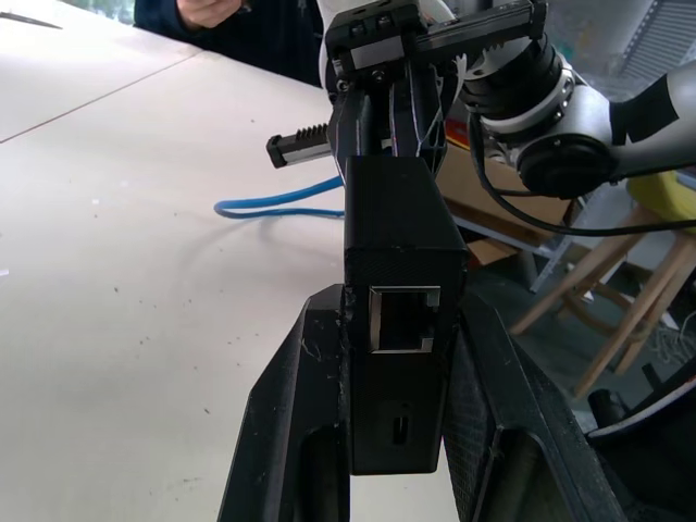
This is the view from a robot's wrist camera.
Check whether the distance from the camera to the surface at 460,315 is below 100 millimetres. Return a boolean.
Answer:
True
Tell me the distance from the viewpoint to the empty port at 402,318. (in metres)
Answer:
0.075 metres.
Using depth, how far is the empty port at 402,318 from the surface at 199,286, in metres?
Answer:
0.214 metres.
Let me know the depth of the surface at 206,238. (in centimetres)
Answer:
30.0 centimetres.
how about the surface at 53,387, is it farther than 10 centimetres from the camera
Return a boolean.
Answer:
True
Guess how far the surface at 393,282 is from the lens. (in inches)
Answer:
2.8 inches.
